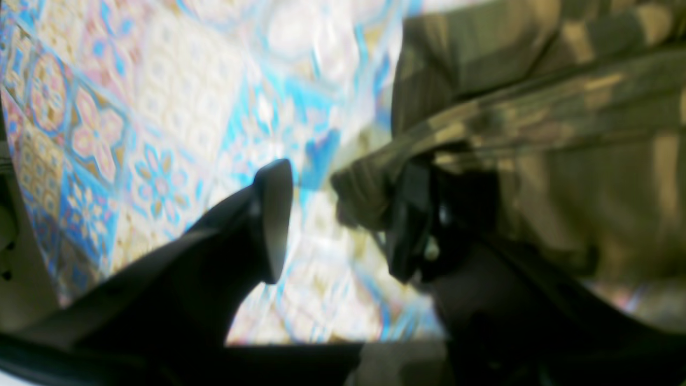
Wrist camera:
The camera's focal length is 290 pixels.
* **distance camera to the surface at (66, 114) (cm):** 25.9
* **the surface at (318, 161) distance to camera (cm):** 17.7
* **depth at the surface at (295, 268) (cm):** 19.5
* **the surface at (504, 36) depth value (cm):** 12.4
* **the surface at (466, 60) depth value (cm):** 12.8
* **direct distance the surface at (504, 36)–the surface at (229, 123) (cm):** 16.4
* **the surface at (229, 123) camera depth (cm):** 19.7
